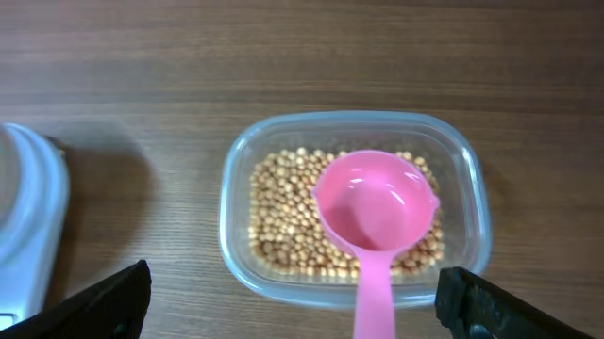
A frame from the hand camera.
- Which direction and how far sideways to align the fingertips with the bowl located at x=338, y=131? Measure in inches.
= right 1.0
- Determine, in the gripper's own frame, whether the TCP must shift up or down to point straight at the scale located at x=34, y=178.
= down
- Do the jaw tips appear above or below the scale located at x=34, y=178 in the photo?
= Below.
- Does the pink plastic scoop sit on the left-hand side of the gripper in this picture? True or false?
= False.
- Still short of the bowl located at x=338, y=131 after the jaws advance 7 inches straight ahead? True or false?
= False.
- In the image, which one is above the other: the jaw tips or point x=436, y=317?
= The jaw tips.
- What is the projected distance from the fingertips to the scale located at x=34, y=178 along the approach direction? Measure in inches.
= 5.8
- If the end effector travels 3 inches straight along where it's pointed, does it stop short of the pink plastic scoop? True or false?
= True.
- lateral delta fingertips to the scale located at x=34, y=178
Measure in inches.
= left 8.5
